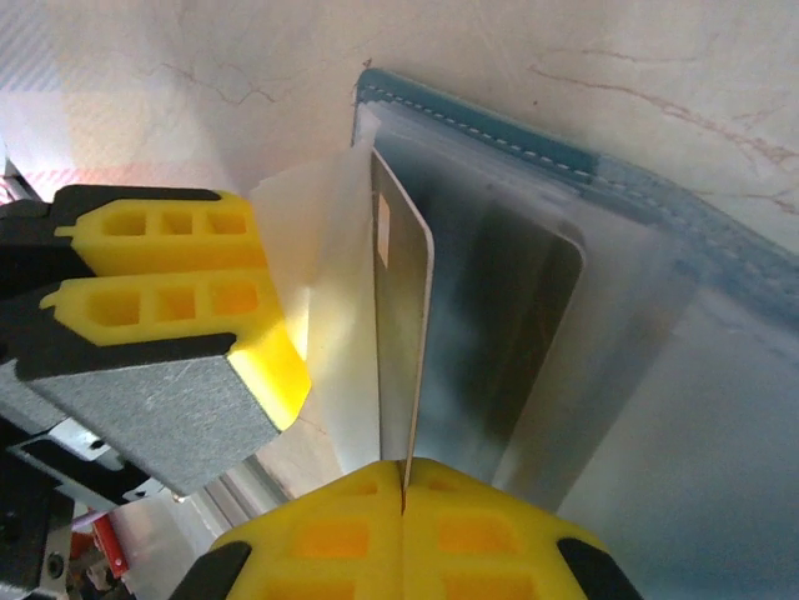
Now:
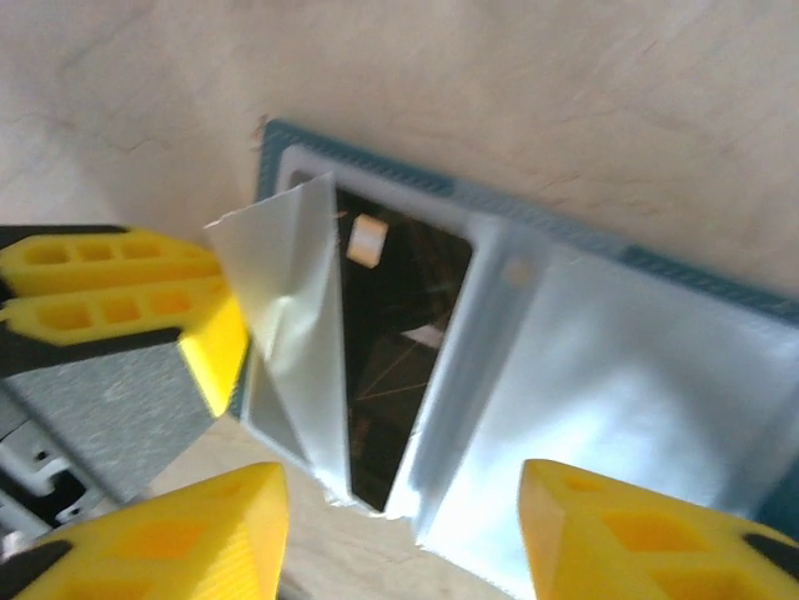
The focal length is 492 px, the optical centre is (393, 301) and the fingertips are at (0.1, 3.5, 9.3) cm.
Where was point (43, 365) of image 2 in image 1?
[71, 371]
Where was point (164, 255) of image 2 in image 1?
[247, 232]
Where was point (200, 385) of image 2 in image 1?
[258, 399]
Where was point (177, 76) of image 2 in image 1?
[281, 14]
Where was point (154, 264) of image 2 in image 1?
[232, 242]
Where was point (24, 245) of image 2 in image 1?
[105, 211]
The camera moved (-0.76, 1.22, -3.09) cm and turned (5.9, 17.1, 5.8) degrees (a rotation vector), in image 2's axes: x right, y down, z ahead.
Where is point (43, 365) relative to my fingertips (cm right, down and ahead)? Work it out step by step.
Same point in image 1: (71, 371)
Lens distortion: small
Without the rotation = (71, 371) rotated by (-5.9, -17.1, -5.8) degrees = (-199, 508)
Shift in x = -199 − 43 = -242 px
Pixels from centre = -199 − 393 = -592 px
Depth = (focal length × move right − pixels from centre × move ahead) / shift = (492 × (-0.76) − (-592) × (-3.09)) / (-242) = (-373.92 − 1829.28) / (-242) = -2203.2 / (-242) = 9.1 cm
Right of the camera = (x − centre x) × depth / focal length = (43 − 393) × 9.1 / 492 = -6.5 cm
Down from the camera = (y − centre y) × depth / focal length = (365 − 301) × 9.1 / 492 = 1.2 cm
From the fingertips = (right, down, depth) − fingertips = (-6.5, 1.2, 9.1) − (0.1, 3.5, 9.3) = (-6.6, -2.3, -0.2) cm
Between the fingers? no
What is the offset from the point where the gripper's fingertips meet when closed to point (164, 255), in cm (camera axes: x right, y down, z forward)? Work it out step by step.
Same point in image 1: (247, 232)
Lens distortion: small
Without the rotation = (247, 232) rotated by (-5.9, -17.1, -5.8) degrees = (63, 302)
Shift in x = 63 − 164 = -101 px
Pixels from centre = 63 − 393 = -330 px
Depth = (focal length × move right − pixels from centre × move ahead) / shift = (492 × (-0.76) − (-330) × (-3.09)) / (-101) = (-373.92 − 1019.7) / (-101) = -1393.62 / (-101) = 13.8 cm
Right of the camera = (x − centre x) × depth / focal length = (164 − 393) × 13.8 / 492 = -6.4 cm
Down from the camera = (y − centre y) × depth / focal length = (255 − 301) × 13.8 / 492 = -1.3 cm
From the fingertips = (right, down, depth) − fingertips = (-6.4, -1.3, 13.8) − (0.1, 3.5, 9.3) = (-6.5, -4.8, 4.5) cm
Between the fingers? no
